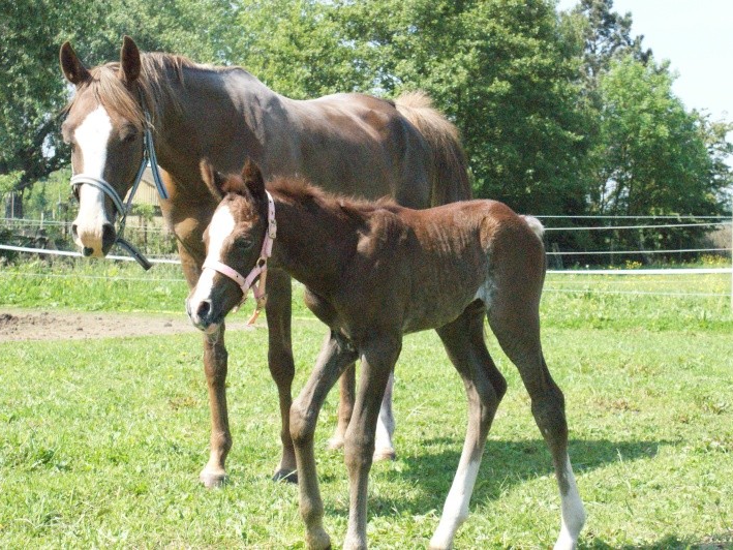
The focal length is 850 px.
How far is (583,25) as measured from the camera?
5301 cm

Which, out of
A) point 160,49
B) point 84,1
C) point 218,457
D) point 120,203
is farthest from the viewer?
point 160,49

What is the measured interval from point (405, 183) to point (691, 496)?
3.11 meters

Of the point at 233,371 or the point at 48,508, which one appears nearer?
the point at 48,508

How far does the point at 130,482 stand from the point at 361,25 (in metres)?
32.5

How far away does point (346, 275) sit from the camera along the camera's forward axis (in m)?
3.59

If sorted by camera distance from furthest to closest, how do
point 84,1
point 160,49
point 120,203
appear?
point 160,49
point 84,1
point 120,203

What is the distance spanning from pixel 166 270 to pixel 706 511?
14.3 meters

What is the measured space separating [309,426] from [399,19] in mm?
32193

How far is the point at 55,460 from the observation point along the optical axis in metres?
4.97

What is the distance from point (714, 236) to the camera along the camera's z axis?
34.8m

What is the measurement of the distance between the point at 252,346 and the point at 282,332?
4974 millimetres

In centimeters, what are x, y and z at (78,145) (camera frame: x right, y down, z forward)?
(-145, -65, 423)

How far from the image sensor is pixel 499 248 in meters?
3.97

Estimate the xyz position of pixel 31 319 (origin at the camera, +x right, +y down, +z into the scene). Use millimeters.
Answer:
(-5018, 674, 12627)

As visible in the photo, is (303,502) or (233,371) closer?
(303,502)

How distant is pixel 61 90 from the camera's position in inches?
891

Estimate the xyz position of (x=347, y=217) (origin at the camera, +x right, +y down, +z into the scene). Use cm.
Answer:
(-8, -25, 372)

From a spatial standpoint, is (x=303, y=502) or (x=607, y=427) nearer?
(x=303, y=502)

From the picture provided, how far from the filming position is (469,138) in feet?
112

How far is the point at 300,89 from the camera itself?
34.3 metres

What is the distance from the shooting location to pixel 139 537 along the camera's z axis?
12.6 ft

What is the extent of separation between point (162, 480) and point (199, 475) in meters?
0.27
